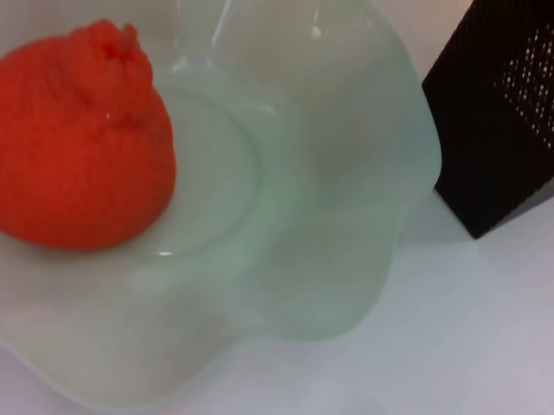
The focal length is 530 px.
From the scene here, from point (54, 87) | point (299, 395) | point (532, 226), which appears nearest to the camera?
point (54, 87)

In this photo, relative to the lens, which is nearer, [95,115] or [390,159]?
[95,115]

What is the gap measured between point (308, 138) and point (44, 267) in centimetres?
13.3

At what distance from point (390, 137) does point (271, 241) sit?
7.0cm

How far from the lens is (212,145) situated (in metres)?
0.256

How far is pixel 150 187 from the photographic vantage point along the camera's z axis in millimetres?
202

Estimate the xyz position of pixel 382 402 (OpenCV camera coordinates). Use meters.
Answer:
(0.045, 0.079, 0.217)

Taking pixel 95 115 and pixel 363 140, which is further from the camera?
pixel 363 140

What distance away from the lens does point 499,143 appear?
223 mm

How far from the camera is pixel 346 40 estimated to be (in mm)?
249

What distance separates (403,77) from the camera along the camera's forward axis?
0.233 metres

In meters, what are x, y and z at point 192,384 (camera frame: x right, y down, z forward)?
(-0.030, 0.067, 0.203)

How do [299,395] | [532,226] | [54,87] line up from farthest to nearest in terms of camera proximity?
[532,226] > [299,395] > [54,87]

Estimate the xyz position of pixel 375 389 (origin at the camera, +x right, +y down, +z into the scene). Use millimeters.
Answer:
(43, 74, 219)

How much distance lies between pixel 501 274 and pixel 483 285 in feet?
0.041

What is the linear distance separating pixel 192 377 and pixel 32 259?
8.0 cm

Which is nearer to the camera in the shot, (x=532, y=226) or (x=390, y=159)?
(x=390, y=159)

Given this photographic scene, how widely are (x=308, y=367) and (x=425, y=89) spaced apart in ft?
0.450

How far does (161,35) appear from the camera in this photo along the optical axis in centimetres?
26.7

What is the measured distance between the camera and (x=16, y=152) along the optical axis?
177mm

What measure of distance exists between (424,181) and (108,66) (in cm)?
12.4

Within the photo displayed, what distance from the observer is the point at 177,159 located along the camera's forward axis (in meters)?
0.249

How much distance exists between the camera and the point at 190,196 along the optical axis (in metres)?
0.241
